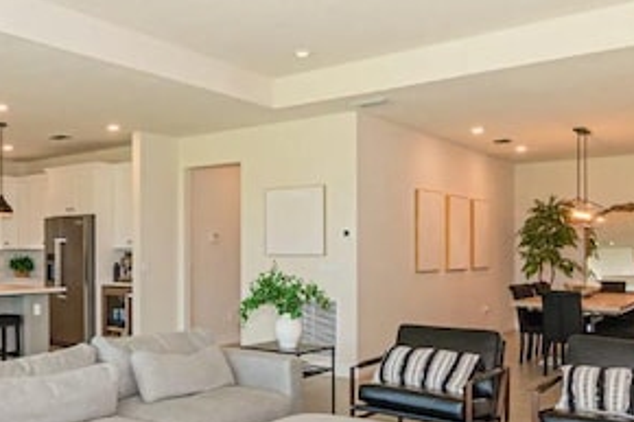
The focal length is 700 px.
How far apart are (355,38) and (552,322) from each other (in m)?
4.01

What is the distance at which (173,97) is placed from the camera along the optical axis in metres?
6.06

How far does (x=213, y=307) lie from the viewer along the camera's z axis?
863 cm

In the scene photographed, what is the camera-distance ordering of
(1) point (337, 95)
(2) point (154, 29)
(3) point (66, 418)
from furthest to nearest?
1. (1) point (337, 95)
2. (2) point (154, 29)
3. (3) point (66, 418)

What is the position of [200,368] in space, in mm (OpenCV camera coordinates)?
(-719, 965, 4205)

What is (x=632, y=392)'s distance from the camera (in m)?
4.06

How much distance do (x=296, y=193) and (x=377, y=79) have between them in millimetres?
1713

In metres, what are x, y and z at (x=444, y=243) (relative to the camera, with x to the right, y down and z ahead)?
(1.49, 0.41, 9.07)

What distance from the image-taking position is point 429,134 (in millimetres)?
8681

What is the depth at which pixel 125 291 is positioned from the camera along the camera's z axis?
28.0 ft

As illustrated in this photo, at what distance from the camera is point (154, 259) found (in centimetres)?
776

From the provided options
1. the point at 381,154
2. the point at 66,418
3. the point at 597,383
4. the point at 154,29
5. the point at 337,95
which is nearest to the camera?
the point at 66,418

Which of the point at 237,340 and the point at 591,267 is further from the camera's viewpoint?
the point at 591,267

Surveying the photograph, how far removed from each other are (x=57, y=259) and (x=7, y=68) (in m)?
4.66

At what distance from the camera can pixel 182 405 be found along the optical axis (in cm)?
385

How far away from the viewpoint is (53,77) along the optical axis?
5186mm

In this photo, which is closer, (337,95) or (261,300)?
(261,300)

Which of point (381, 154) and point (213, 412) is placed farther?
point (381, 154)

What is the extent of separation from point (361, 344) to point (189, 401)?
3.35 metres

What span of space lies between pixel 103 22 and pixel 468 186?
6276mm

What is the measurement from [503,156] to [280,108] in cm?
515

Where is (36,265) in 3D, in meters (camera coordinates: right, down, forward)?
(-4.14, 0.80, 9.76)

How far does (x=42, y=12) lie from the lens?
14.1 ft
